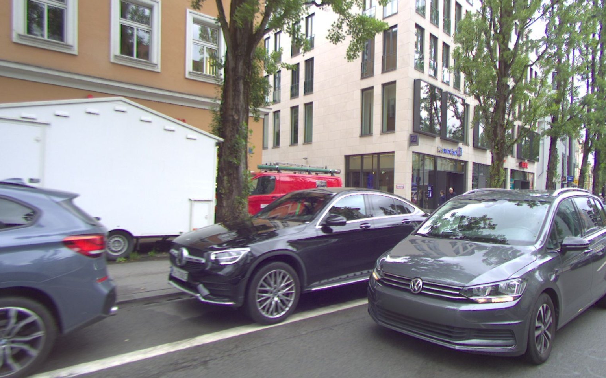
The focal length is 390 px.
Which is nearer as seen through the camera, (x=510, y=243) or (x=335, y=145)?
(x=510, y=243)

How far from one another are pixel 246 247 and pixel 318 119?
2644 cm

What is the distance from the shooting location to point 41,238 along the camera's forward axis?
132 inches

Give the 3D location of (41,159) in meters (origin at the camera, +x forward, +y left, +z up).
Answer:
(7.10, 4.57, 0.50)

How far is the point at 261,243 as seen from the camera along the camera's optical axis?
4.52m

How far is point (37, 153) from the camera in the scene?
709 cm

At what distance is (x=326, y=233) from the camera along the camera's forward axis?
16.7ft

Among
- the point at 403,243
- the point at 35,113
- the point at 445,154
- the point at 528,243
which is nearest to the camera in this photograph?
the point at 528,243

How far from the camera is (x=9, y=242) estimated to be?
3.23m

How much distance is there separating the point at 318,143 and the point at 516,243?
26676 millimetres

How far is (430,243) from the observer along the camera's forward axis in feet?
14.2

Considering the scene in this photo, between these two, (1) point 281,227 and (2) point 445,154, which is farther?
(2) point 445,154

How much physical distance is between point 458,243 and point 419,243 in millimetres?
486

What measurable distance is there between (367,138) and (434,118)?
16858 mm

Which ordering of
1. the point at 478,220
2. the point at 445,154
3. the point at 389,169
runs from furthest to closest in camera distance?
the point at 389,169
the point at 445,154
the point at 478,220

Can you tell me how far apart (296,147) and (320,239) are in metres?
27.7

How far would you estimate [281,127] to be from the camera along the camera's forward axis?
3420cm

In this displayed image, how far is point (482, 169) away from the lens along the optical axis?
106 feet

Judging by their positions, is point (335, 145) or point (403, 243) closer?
point (403, 243)

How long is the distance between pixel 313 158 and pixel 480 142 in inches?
523

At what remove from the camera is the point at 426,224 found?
496cm

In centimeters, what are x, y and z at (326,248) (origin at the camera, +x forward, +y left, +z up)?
(508, -32, -74)

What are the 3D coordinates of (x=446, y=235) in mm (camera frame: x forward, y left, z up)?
(4409, -1654, -521)
